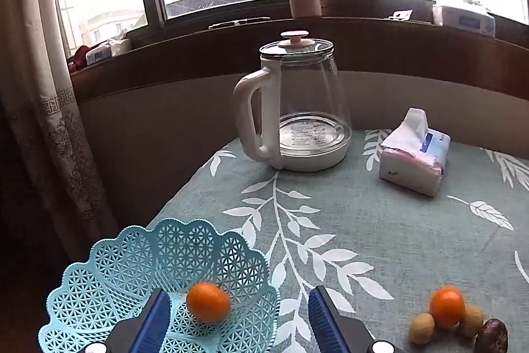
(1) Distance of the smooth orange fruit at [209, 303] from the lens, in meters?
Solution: approximately 0.241 meters
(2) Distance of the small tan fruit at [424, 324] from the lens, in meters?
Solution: approximately 0.201 meters
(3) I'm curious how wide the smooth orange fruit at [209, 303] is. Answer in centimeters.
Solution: approximately 3.9 centimeters
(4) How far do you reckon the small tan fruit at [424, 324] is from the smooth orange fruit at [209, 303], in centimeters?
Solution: approximately 19.0 centimeters
